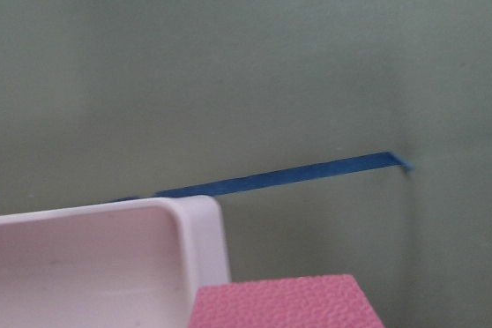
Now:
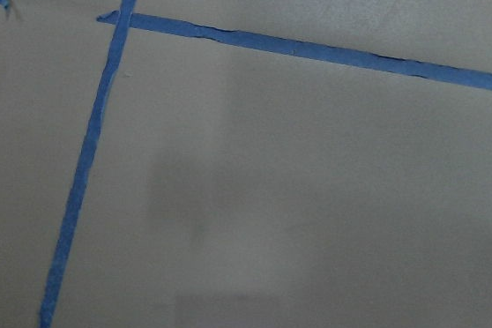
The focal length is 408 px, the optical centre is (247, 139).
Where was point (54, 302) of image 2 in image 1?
out of view
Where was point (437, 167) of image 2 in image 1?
out of view
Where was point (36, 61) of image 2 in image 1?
[463, 207]
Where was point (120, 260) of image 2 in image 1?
out of view
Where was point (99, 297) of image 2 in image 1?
out of view
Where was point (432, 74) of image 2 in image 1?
out of view
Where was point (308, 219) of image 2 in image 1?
out of view
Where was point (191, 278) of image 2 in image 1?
out of view
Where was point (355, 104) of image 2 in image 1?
out of view
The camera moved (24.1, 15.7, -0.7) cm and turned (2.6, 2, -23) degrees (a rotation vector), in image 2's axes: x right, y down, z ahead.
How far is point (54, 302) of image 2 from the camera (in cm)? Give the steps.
Same point in image 1: out of view, so can't triangulate
Depth by eye ≈ 25.0 cm
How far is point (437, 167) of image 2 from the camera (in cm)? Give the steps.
Same point in image 1: out of view, so can't triangulate
Depth by eye ≈ 23.7 cm
